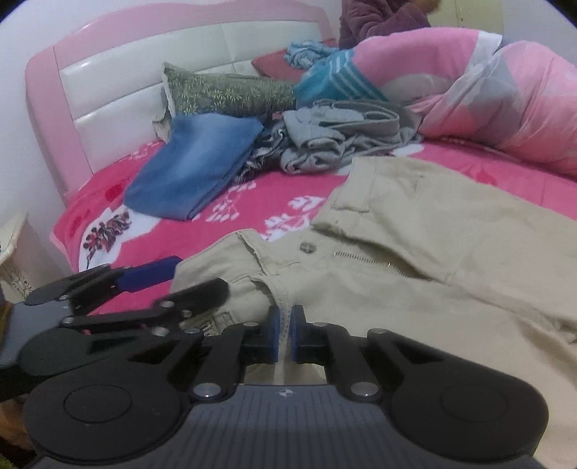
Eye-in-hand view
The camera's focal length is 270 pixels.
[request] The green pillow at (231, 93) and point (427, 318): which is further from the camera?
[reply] The green pillow at (231, 93)
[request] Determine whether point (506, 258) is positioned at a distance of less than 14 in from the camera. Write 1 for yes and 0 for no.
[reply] 1
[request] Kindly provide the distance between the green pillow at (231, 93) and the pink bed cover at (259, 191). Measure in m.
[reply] ~0.462 m
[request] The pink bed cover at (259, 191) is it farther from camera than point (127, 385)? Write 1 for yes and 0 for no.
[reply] 1
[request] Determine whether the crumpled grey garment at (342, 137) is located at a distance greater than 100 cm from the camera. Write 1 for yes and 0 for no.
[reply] 0
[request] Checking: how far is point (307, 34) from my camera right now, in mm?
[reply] ~1058 mm
